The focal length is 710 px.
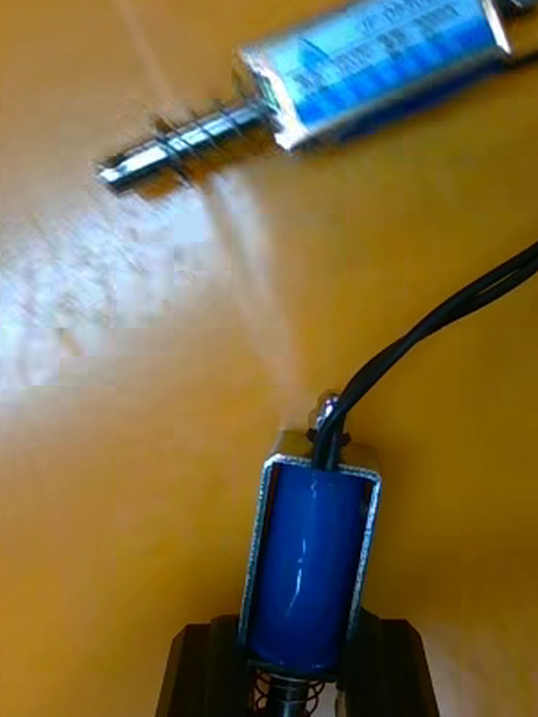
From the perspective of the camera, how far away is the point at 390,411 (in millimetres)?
103

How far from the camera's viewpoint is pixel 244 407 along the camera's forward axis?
105 millimetres

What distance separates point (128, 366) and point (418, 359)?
4.3 centimetres

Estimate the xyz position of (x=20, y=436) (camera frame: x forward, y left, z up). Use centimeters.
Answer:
(10.9, 3.8, -1.2)

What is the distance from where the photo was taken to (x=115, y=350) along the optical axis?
106mm

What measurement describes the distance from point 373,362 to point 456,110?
0.121ft

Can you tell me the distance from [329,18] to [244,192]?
0.090 ft

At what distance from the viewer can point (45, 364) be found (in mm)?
107

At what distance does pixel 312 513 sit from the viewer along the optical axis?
95mm

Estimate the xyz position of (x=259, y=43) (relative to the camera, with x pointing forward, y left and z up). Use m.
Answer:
(0.096, 0.001, 0.044)

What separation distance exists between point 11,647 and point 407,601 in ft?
0.205

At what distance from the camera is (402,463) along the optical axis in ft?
0.341

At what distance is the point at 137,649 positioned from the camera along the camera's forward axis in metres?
0.113

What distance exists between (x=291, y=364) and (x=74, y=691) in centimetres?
6.3

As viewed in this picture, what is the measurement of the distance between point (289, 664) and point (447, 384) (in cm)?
4.3

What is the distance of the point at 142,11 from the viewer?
97 mm

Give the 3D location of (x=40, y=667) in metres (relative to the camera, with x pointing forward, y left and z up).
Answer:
(0.115, 0.036, -0.049)

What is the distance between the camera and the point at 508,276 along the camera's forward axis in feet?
0.320
